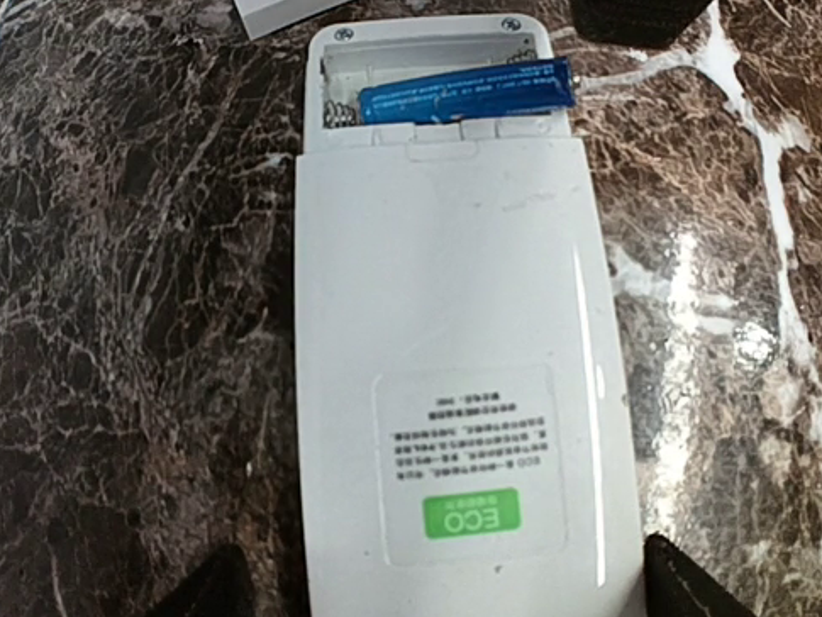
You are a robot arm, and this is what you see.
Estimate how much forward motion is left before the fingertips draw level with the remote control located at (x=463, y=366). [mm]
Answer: Approximately 15 millimetres
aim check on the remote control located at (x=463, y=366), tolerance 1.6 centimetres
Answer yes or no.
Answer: No
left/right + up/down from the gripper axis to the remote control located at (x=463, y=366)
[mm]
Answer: 3 millimetres right; 35 millimetres up
